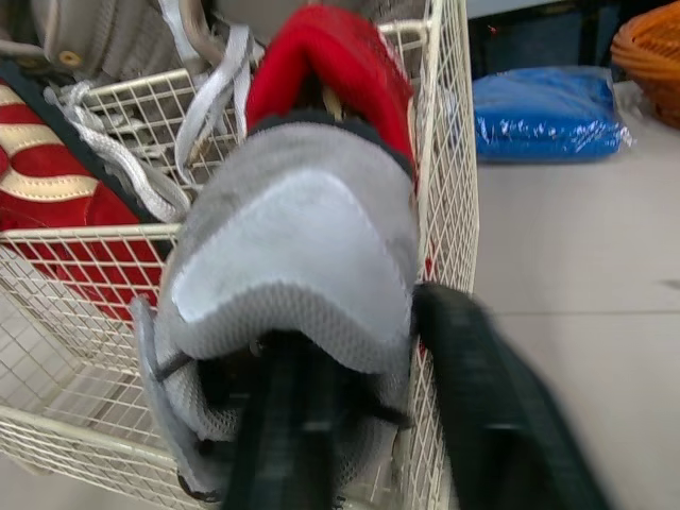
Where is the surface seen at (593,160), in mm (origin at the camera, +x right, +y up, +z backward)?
(234, 89, -376)

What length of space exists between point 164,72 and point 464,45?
152 mm

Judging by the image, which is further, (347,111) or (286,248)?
(347,111)

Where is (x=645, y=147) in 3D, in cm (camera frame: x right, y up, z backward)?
(28.4, 10.2, -37.7)

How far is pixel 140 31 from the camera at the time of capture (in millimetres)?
201

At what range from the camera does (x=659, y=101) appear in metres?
0.36

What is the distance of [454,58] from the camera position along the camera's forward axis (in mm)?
167

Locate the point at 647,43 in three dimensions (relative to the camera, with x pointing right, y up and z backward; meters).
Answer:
(0.310, 0.215, -0.408)

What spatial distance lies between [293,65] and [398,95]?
0.112 feet

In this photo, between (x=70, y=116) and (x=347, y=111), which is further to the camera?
(x=70, y=116)

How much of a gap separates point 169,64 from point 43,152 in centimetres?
7.6

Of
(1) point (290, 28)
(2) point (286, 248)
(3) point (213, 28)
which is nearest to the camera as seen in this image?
(2) point (286, 248)

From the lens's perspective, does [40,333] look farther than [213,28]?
Yes

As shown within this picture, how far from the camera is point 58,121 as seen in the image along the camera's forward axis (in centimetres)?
19.4

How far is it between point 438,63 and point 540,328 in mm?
177

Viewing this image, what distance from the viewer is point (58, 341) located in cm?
30.5

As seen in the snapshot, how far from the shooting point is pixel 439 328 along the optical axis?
0.08 metres

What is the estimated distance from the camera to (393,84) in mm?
123

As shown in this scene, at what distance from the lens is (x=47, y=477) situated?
251mm

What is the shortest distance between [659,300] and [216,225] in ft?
0.91

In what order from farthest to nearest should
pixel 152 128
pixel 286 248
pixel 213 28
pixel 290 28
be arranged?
1. pixel 152 128
2. pixel 213 28
3. pixel 290 28
4. pixel 286 248

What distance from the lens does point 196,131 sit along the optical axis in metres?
0.17

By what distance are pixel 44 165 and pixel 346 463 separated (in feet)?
0.63
